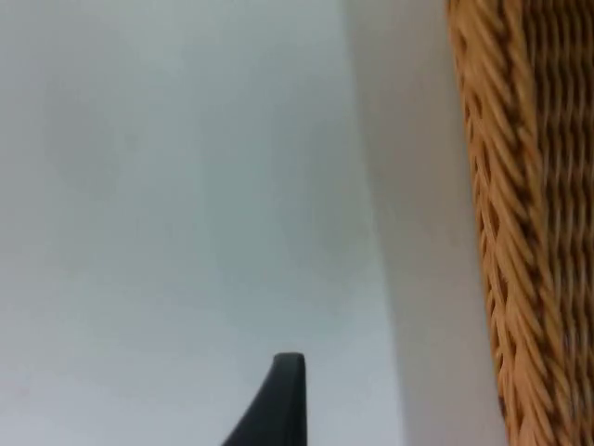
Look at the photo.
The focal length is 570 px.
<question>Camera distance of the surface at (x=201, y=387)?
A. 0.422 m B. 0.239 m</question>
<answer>B</answer>
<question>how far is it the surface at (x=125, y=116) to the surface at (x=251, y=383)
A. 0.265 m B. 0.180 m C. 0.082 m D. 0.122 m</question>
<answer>D</answer>
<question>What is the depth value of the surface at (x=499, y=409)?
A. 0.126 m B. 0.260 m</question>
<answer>B</answer>
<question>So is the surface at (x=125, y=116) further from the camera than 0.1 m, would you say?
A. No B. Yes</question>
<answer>B</answer>
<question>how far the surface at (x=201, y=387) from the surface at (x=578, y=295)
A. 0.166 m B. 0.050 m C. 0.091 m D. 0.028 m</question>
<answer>A</answer>
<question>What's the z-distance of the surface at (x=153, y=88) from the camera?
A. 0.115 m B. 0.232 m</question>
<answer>B</answer>
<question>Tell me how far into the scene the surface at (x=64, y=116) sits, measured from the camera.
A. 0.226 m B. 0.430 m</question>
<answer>A</answer>
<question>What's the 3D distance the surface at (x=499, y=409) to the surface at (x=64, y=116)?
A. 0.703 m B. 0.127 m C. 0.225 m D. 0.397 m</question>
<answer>C</answer>
